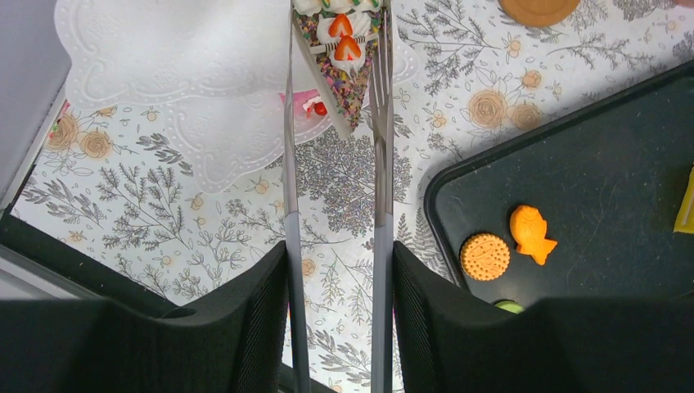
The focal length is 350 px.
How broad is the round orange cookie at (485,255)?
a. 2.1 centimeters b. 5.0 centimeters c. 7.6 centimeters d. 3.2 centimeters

b.

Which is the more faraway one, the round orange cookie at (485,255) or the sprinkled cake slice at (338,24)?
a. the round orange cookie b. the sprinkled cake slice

a.

